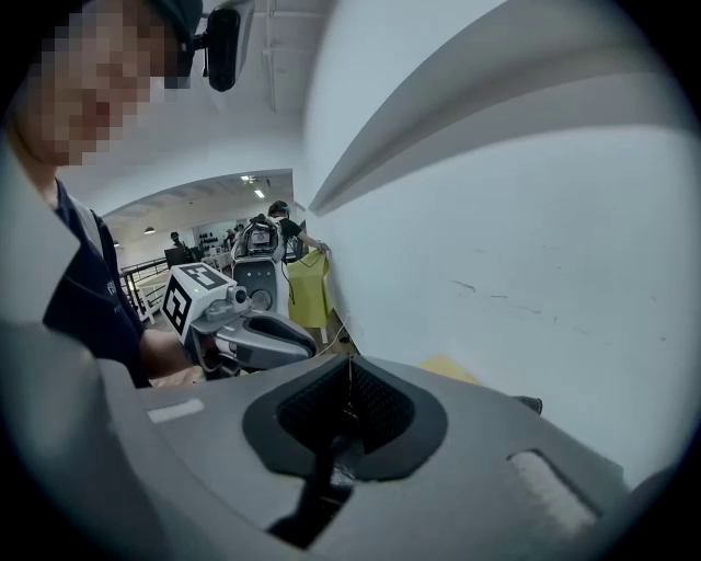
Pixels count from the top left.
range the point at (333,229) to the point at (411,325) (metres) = 1.287
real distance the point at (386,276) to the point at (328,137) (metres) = 0.874
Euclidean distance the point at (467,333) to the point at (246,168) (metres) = 2.833
